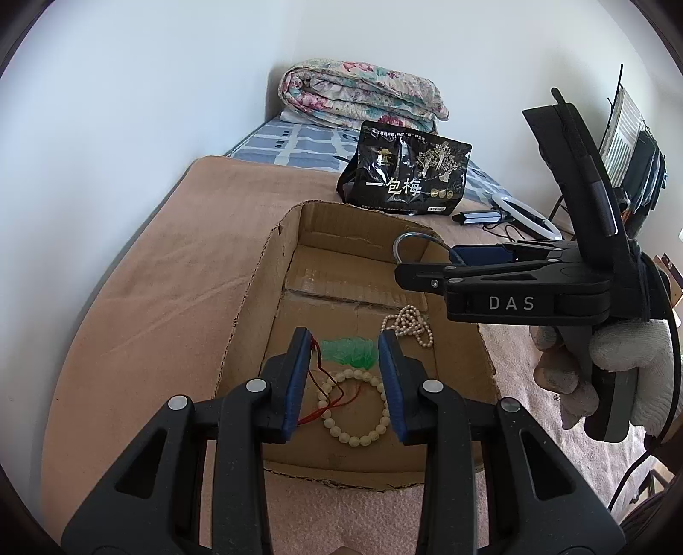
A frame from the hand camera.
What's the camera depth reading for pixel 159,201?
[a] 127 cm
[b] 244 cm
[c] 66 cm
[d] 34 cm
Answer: d
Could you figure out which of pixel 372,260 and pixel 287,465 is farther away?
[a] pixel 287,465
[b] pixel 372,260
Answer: b
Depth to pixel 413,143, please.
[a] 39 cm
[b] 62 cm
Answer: a
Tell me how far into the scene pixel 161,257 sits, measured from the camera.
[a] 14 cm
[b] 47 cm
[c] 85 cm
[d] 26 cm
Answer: d
